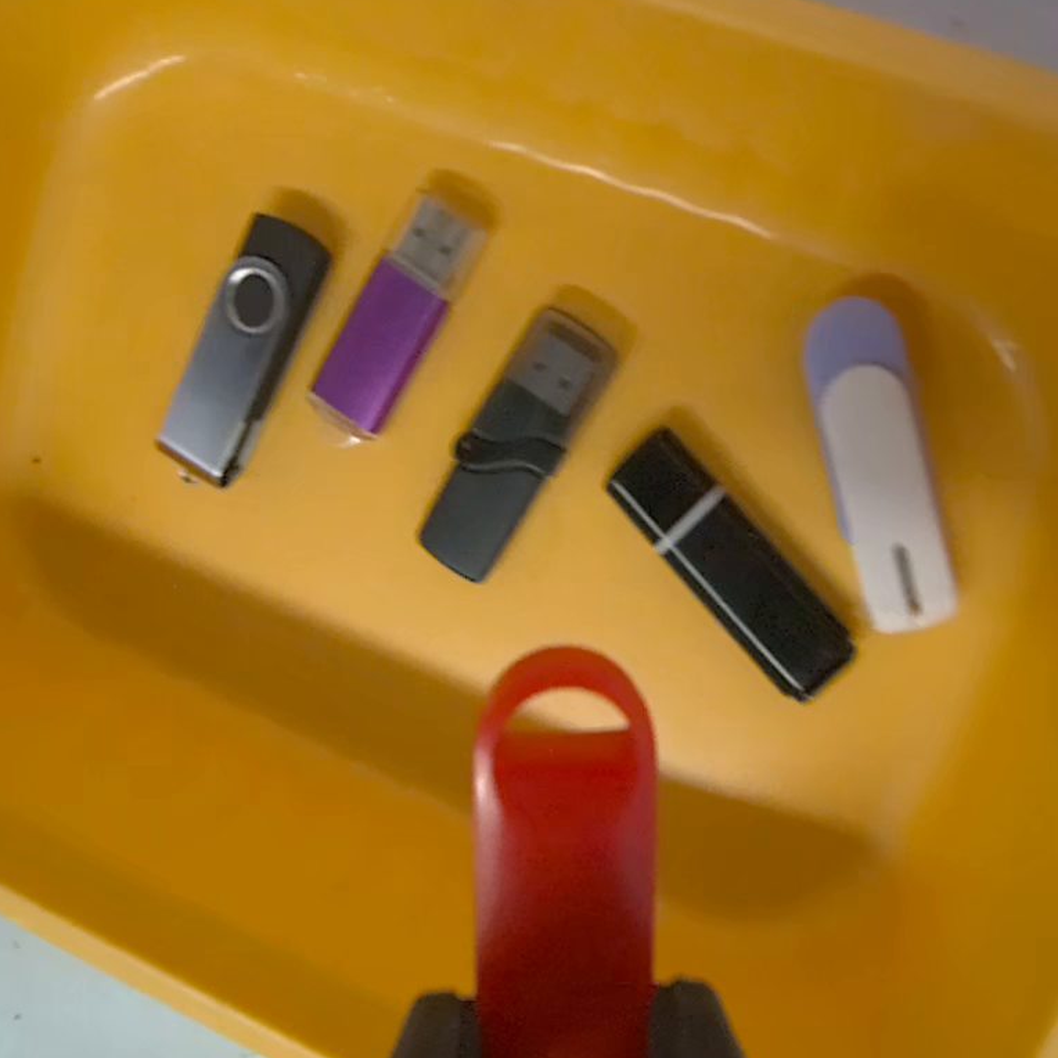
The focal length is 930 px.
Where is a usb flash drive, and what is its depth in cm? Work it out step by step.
Pixel: (409, 288)
Edges: (337, 419), (457, 207)
Size in the image = sqrt((457 - 337)^2 + (419 - 207)^2) = 244 px
True size: about 4.8 cm
Distance = focal length * true size / size in the image = 930 * 4.8 / 244 = 18.3 cm
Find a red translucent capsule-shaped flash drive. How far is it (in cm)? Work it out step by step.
Pixel: (565, 784)
Edges: (477, 976), (651, 976)
Size in the image = 651 - 477 = 174 px
True size: about 1.6 cm
Distance = focal length * true size / size in the image = 930 * 1.6 / 174 = 8.6 cm
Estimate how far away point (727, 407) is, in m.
0.189
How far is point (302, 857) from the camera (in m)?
0.186
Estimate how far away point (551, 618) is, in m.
0.201
